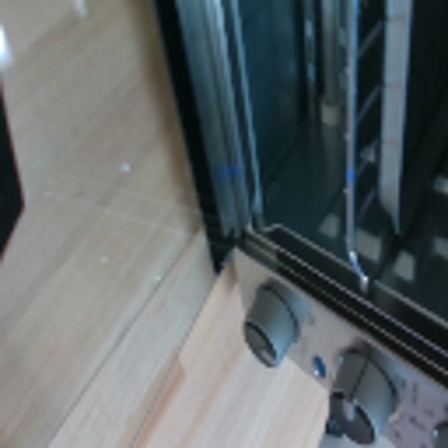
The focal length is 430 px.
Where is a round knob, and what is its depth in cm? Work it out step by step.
Location: (271, 320)
Opposite edges: (250, 313), (294, 335)
Span in pixels = sqrt((294 - 250)**2 + (335 - 313)**2) = 49 px
Real span ~ 3.0 cm
Depth = focal length * real span / span in pixels = 430 * 3.0 / 49 = 26.3 cm
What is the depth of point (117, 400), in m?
0.262
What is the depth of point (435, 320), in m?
0.229
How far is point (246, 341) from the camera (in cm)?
29.0
